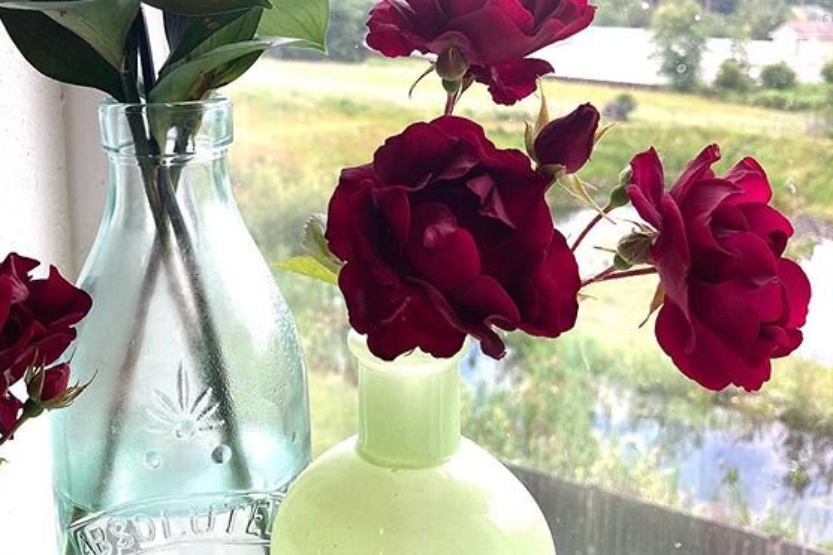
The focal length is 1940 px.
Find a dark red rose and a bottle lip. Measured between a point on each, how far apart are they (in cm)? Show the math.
Dark red rose: pixel (449, 243), depth ~ 62.4 cm
Bottle lip: pixel (166, 129), depth ~ 77.8 cm
Difference in the image plane ~ 11.1 cm
Depth difference = 77.8 - 62.4 = 15.4 cm
Total distance = sqrt(difference in the image plane**2 + depth difference**2) = sqrt(11.1**2 + 15.4**2) = 19.0 cm
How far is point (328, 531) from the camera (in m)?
0.735
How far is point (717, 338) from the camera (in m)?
0.633
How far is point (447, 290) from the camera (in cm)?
62.7
